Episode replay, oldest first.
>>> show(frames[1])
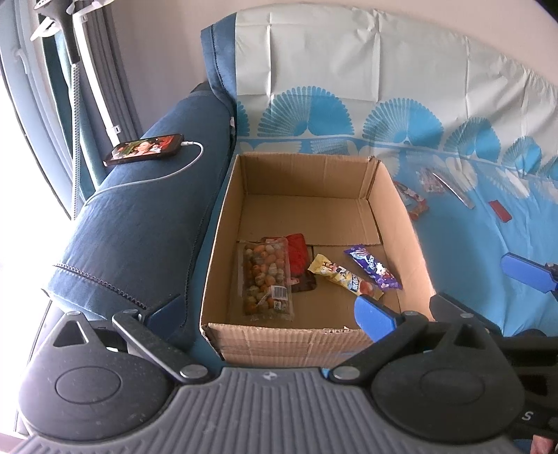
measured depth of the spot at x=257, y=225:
48.9 cm
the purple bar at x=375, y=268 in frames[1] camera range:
38.8 cm
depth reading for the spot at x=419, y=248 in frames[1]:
31.8 cm
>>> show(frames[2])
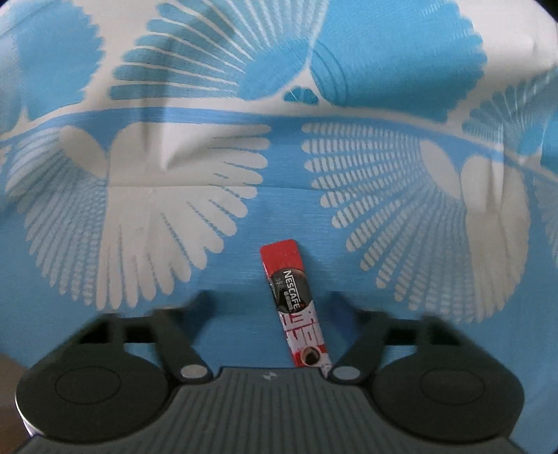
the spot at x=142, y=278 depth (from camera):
16.1 cm
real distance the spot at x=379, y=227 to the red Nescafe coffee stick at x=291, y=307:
8.2 cm
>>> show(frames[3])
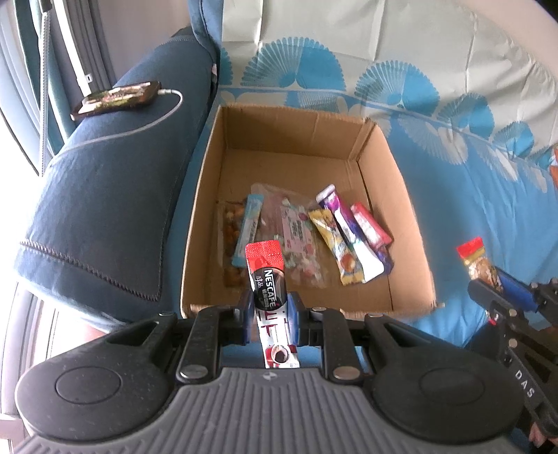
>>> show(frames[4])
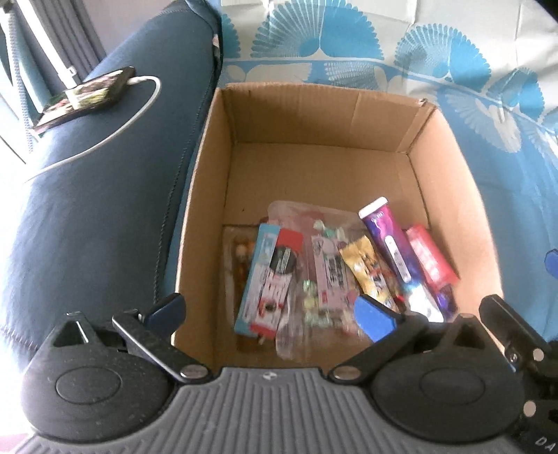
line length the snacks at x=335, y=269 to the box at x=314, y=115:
19.4 cm
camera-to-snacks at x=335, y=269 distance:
25.5 cm
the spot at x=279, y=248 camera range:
25.0 cm
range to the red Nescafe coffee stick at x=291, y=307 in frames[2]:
15.3 cm
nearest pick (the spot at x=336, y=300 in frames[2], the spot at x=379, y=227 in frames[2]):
the spot at x=336, y=300 in frames[2]
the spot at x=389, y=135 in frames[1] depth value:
66.9 cm
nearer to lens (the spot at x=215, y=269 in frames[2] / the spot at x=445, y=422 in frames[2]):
the spot at x=445, y=422 in frames[2]
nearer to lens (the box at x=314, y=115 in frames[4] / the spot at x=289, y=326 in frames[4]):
the spot at x=289, y=326 in frames[4]
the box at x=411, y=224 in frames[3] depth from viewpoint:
31.6 cm
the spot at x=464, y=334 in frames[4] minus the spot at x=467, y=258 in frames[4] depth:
-15.3 cm
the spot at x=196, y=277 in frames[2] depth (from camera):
16.2 cm
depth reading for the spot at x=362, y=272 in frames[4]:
25.0 cm
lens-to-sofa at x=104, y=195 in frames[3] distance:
26.5 cm
